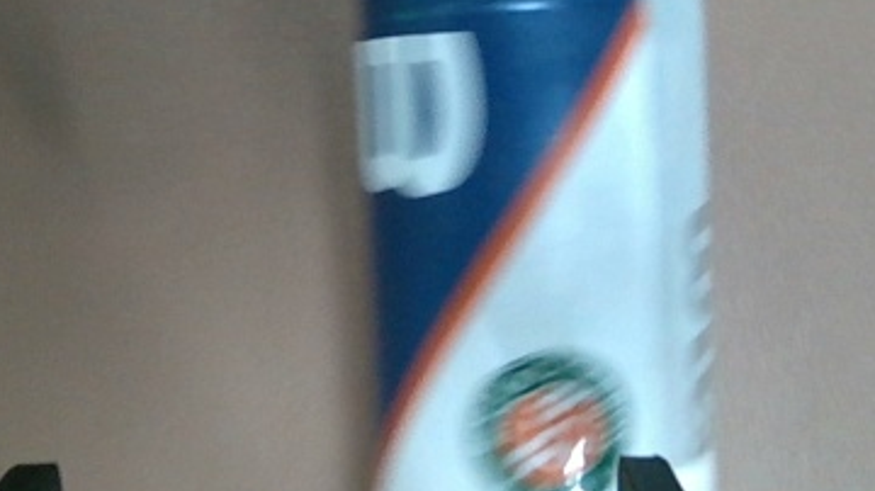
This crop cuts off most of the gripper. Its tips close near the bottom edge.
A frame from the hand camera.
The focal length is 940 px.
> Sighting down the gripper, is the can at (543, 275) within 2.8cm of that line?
No.
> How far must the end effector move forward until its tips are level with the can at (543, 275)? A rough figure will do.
0.03m.
